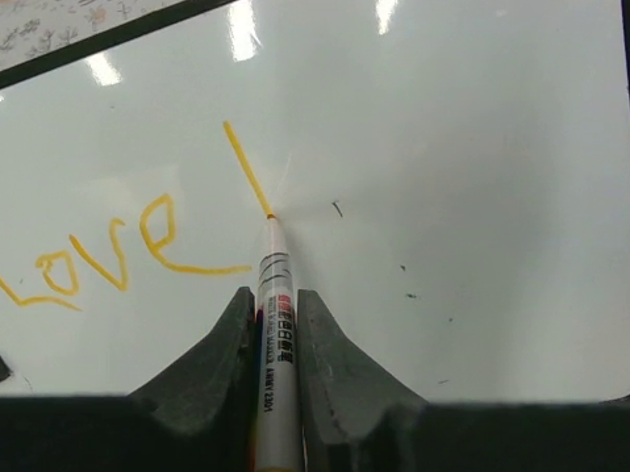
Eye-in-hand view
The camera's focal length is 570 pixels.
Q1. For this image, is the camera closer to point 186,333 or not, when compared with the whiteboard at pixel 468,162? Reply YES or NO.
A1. NO.

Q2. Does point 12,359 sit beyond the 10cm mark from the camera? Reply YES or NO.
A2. YES.

